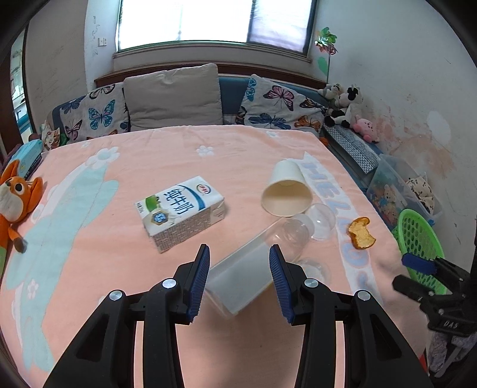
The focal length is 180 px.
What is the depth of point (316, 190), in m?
0.34
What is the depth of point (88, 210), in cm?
24.6
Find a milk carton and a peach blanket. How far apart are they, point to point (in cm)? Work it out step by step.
Milk carton: at (179, 212), depth ≈ 21.6 cm
Peach blanket: at (90, 245), depth ≈ 20.4 cm
Difference in the image plane ≈ 16.1 cm
Depth difference = 21.6 - 20.4 = 1.2 cm
Straight-line distance = √(difference in the image plane² + depth difference²) = √(16.1² + 1.2²) = 16.1 cm
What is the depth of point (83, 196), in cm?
26.4
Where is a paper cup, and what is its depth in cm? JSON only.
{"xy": [287, 195], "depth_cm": 26.2}
